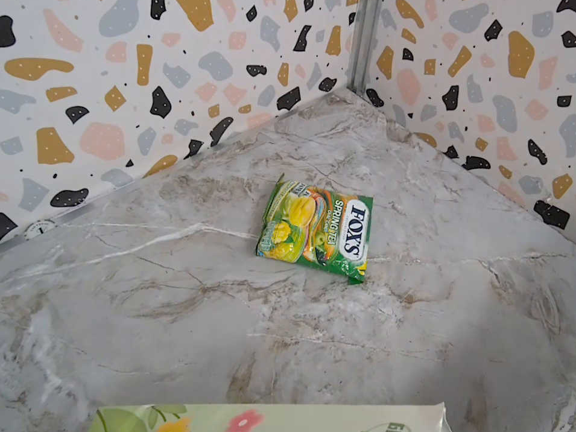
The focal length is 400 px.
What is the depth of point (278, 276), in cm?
51.7
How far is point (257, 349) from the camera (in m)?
0.456
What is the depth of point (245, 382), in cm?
43.3
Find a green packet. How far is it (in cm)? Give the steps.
Location: (317, 222)
Edge pixels: (263, 217), (367, 241)
Apparent size = sqrt((367 - 263)**2 + (241 - 217)**2) = 107 px
Actual size ~ 14.0 cm
Depth = focal length * actual size / apparent size = 400 * 14.0 / 107 = 52.3 cm
